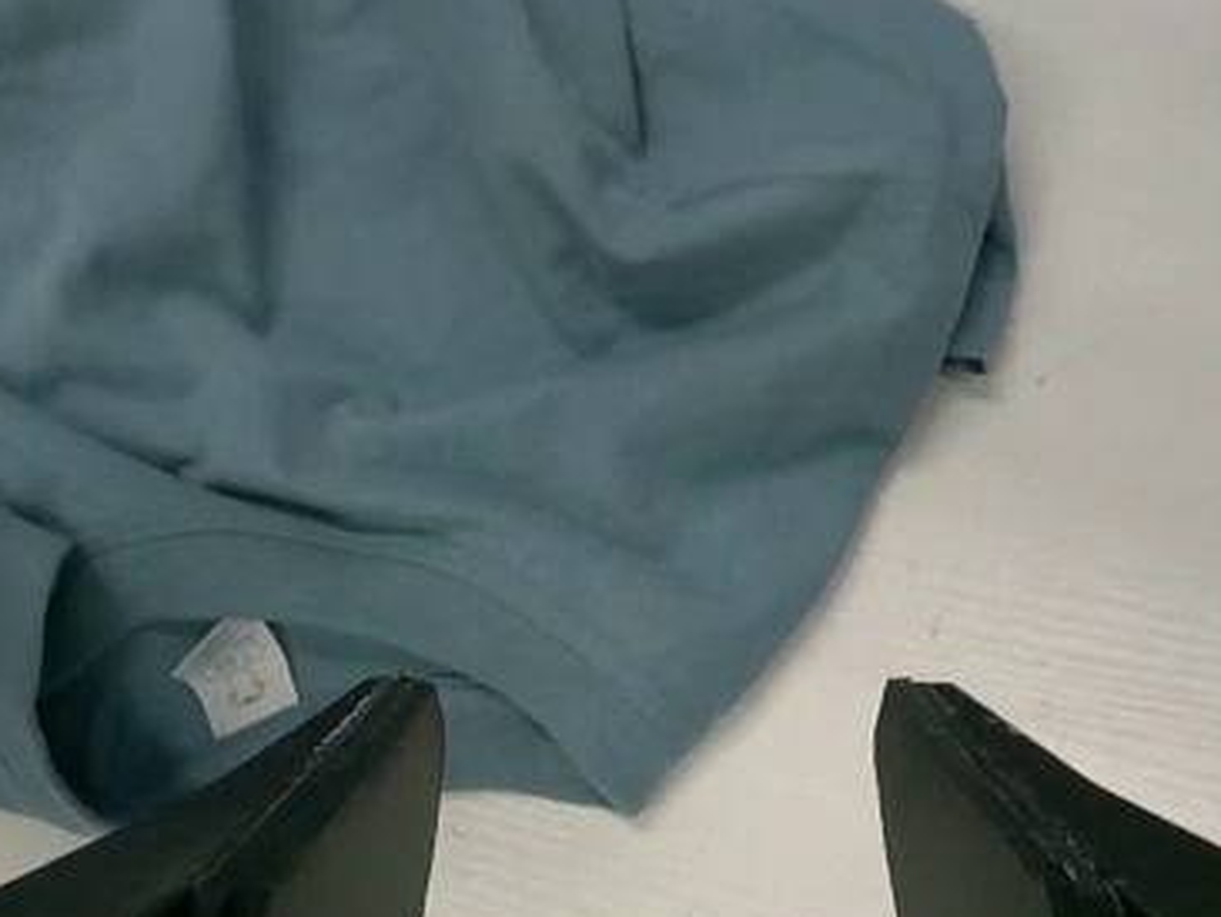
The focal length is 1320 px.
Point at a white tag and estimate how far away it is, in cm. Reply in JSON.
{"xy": [239, 674], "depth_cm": 33.2}
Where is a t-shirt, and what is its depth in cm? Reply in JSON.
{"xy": [416, 205], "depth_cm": 34.3}
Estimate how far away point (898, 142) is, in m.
0.31
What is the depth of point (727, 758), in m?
0.32
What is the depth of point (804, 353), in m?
0.31
